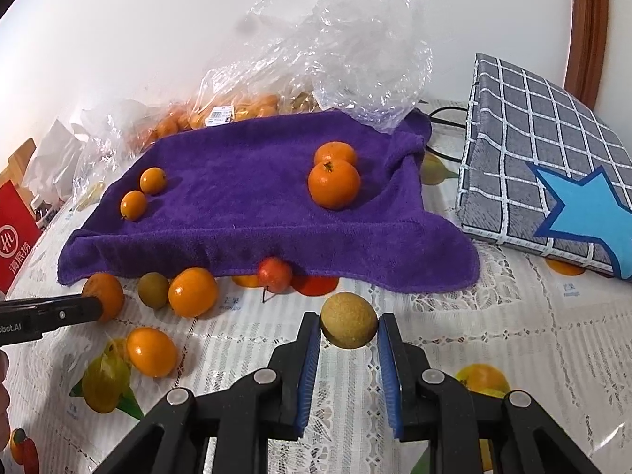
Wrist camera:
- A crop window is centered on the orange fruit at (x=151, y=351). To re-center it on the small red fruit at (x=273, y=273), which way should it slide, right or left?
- right
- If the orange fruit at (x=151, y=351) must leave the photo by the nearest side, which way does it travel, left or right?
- left
